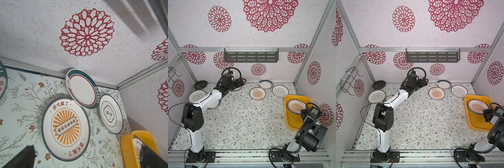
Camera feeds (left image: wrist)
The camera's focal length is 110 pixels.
Along the approach axis only, how far from the fingertips to the sunburst plate at 65,128? Write numbers in words. Answer: Twenty centimetres.
